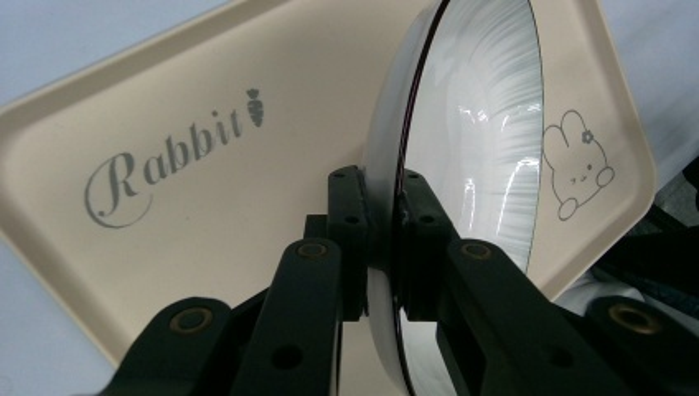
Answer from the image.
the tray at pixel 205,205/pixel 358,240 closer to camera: Pixel 358,240.
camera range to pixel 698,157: 0.33 m.
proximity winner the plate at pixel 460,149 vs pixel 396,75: Pixel 396,75.
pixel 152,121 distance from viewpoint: 0.17 m.
